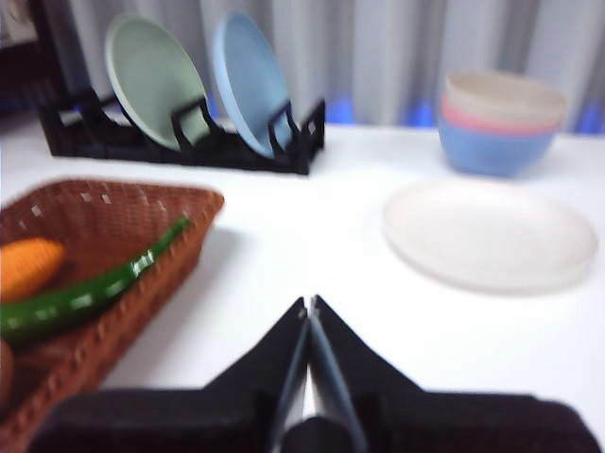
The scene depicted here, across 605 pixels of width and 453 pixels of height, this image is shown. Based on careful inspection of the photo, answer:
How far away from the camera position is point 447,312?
0.356 m

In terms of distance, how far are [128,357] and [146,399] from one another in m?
0.294

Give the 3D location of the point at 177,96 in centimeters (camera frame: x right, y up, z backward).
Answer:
(-20.9, 20.3, -67.3)

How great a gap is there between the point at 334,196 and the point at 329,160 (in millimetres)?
119

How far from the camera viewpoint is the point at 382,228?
1.547ft

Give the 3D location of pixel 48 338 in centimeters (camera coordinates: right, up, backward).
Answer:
(-19.0, -8.2, -31.1)

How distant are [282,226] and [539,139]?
32.0 cm

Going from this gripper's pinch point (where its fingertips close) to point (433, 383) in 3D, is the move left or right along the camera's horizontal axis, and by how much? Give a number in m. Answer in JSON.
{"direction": "right", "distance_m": 0.084}

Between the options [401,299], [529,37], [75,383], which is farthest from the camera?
[529,37]

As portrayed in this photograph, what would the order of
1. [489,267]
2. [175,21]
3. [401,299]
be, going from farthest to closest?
[175,21] > [489,267] > [401,299]

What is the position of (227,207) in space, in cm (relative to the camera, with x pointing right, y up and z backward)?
(-10.1, 2.2, -51.9)

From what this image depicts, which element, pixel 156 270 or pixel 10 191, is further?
pixel 10 191

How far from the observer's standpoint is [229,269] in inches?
16.15

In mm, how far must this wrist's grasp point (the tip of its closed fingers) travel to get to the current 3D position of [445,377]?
214

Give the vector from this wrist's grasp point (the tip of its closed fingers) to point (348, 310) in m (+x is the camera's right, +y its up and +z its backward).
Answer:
(0.031, -0.043, -0.235)

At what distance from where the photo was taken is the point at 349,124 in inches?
31.76

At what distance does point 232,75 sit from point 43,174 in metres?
0.309

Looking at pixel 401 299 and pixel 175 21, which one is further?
pixel 175 21

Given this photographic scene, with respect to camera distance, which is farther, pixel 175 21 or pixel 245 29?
pixel 175 21

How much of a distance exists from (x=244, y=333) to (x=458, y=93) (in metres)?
0.380

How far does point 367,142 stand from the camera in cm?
70.5

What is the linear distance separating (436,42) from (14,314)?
0.711 m

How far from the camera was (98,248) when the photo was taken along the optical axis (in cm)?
42.2

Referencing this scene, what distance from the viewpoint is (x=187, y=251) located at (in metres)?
0.335

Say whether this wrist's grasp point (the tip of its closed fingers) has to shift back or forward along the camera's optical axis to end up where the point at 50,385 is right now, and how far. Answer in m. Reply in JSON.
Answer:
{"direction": "forward", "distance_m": 0.088}

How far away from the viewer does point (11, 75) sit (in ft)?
2.492

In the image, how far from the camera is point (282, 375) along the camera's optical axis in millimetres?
84
